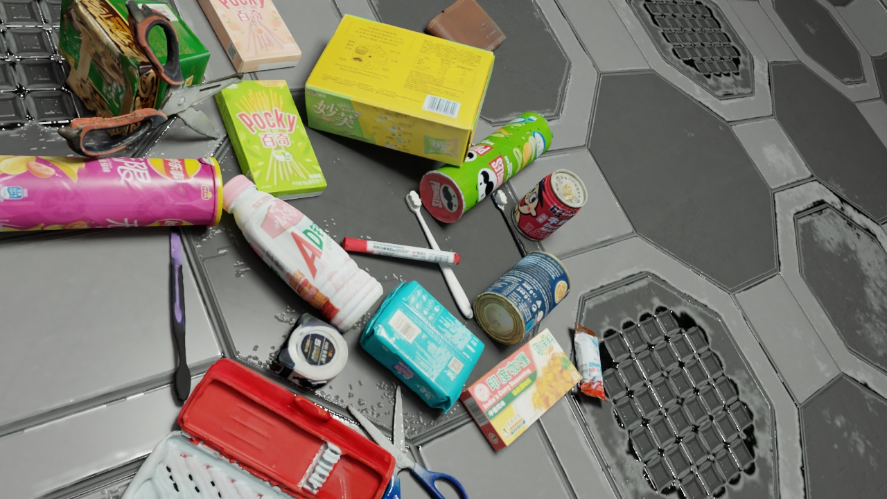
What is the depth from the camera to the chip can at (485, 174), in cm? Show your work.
Edges: (425, 209), (546, 119)
Physical size across the line of sight ≈ 20.7 cm
Apparent size = √((546 − 425)² + (209 − 119)²) = 151 px
Focal length ≈ 640 px
Distance from the camera = focal length × physical size ÷ apparent size = 640 × 20.7 ÷ 151 = 87.7 cm
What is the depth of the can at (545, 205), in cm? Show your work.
Edges: (520, 233), (580, 178)
Physical size across the line of sight ≈ 11.2 cm
Apparent size = √((580 − 520)² + (233 − 178)²) = 81 px
Distance from the camera = focal length × physical size ÷ apparent size = 640 × 11.2 ÷ 81 = 88.5 cm
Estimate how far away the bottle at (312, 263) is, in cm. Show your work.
Edges: (225, 183), (366, 313)
Physical size across the line of sight ≈ 20.4 cm
Apparent size = √((366 − 225)² + (313 − 183)²) = 192 px
Distance from the camera = focal length × physical size ÷ apparent size = 640 × 20.4 ÷ 192 = 68.0 cm
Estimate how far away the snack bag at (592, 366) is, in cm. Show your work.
Edges: (583, 326), (593, 397)
Physical size across the line of sight ≈ 9.4 cm
Apparent size = √((593 − 583)² + (397 − 326)²) = 72 px
Distance from the camera = focal length × physical size ÷ apparent size = 640 × 9.4 ÷ 72 = 83.6 cm
